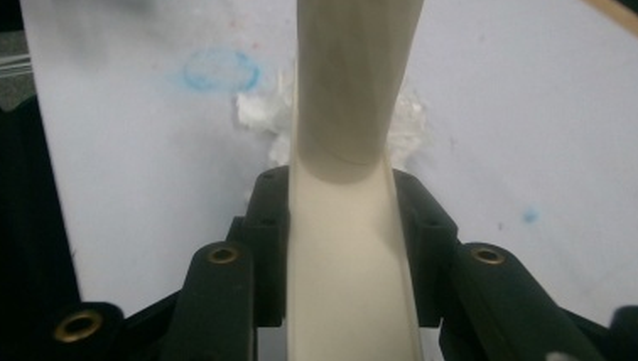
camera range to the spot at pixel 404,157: 22 cm.
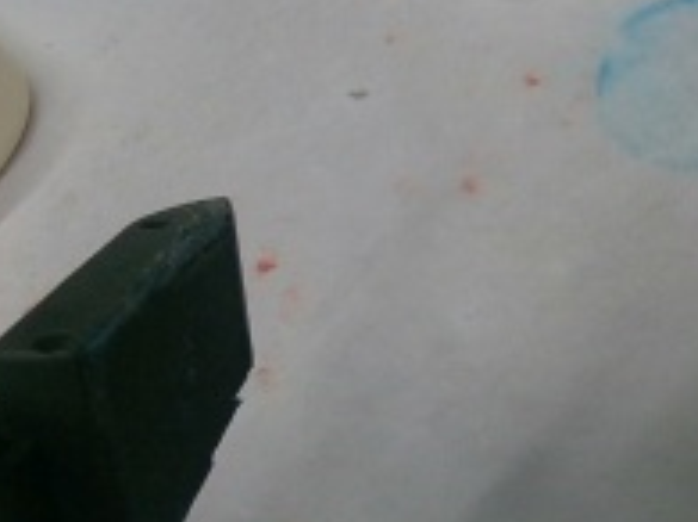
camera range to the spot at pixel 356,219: 17 cm.
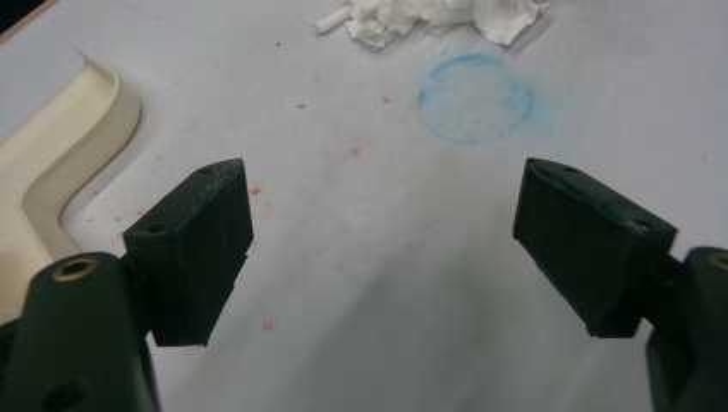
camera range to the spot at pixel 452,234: 13 cm.
